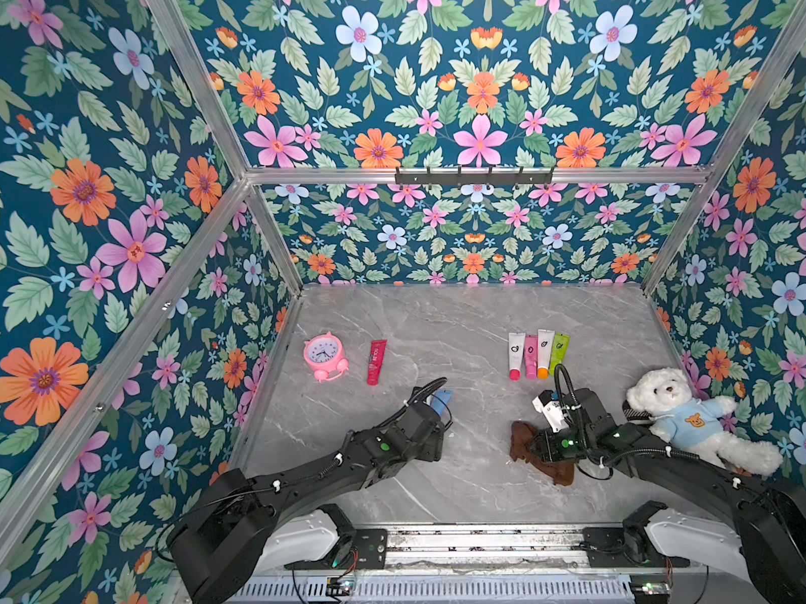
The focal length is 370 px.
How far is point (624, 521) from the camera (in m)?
0.690
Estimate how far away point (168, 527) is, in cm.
42.0
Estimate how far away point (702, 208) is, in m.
0.999
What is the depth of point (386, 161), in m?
0.931
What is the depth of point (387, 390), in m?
0.983
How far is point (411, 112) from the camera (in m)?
0.839
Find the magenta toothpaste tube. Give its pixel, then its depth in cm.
(378, 348), 105.5 cm
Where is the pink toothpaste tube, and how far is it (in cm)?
(530, 347), 105.0 cm
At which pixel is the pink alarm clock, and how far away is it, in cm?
(324, 353), 102.2 cm
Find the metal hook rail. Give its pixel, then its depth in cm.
(428, 177), 93.4 cm
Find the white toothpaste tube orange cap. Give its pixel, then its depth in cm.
(545, 338), 107.3 cm
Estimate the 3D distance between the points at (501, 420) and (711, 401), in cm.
48.6
